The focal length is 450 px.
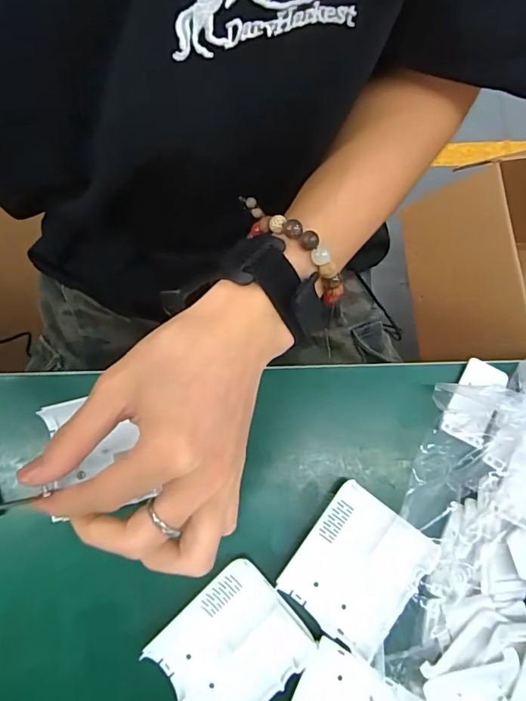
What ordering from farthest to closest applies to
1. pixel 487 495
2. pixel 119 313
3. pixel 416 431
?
pixel 119 313
pixel 416 431
pixel 487 495

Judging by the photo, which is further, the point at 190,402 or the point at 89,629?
the point at 89,629

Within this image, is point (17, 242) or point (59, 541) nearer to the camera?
point (59, 541)

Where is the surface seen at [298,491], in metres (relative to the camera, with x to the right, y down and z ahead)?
(0.023, 0.092, 0.297)

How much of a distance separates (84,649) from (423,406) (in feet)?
0.869

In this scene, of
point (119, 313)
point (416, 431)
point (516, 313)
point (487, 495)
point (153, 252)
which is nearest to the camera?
point (487, 495)

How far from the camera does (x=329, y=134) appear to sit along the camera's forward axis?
0.248m

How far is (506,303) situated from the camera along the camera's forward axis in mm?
700

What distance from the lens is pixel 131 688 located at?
27.5cm

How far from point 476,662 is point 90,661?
227mm

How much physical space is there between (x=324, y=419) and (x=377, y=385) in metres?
0.046

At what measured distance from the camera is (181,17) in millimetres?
163

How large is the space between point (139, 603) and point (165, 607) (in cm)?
1.7

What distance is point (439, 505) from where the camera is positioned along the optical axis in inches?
10.40

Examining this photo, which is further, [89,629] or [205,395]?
[89,629]

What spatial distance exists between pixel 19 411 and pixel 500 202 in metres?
0.735

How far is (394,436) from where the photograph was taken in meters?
0.306

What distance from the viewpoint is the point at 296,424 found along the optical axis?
307 mm

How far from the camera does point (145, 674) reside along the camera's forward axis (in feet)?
0.905

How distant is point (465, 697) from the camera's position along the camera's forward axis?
10.16 inches

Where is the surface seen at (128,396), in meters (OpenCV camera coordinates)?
(-0.061, 0.021, 0.205)

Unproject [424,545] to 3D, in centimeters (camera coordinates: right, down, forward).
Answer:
(9.8, 11.8, 27.4)

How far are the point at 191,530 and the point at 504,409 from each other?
18.6cm
